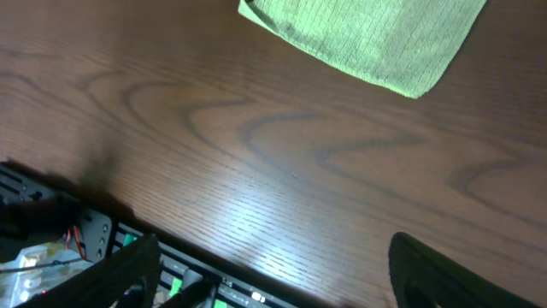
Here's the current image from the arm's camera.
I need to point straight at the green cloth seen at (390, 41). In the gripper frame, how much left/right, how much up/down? Right 4.9 inches and up 2.2 inches.
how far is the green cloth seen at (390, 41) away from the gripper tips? Approx. 11.1 inches.
